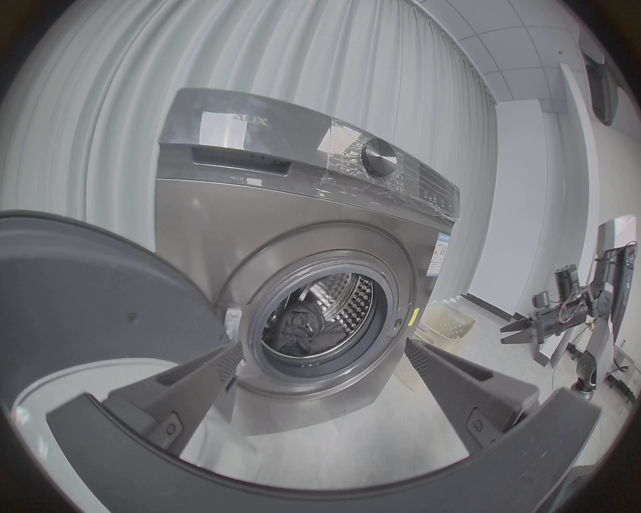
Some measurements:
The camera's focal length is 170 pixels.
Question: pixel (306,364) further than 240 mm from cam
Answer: yes

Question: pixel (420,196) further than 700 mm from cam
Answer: no

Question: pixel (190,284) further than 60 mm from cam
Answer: yes

